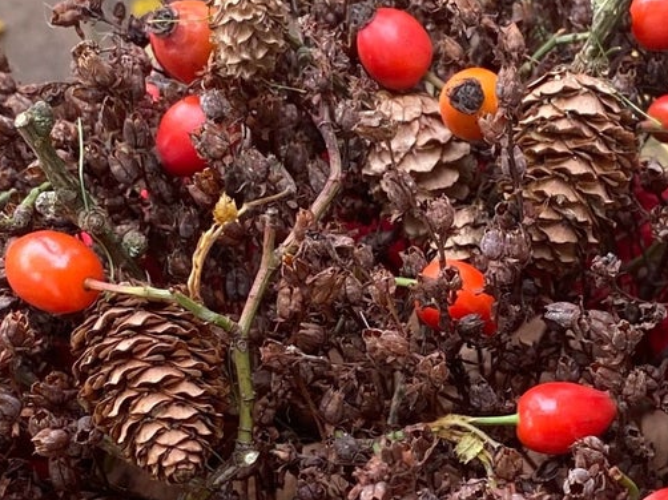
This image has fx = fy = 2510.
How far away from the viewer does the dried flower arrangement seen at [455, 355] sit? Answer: About 453 mm.
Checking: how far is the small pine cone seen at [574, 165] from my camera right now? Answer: About 450 mm.
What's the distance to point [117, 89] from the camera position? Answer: About 475 mm.
